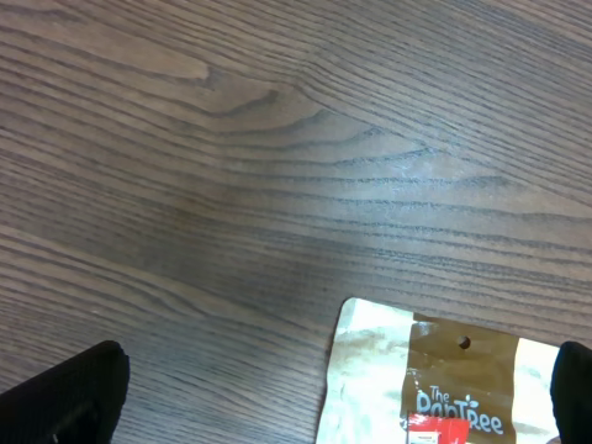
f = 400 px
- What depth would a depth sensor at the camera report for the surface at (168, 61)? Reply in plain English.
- 235mm, roughly.
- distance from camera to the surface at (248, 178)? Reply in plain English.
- The depth is 238mm.
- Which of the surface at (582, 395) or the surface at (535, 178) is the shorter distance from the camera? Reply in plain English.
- The surface at (582, 395) is closest.
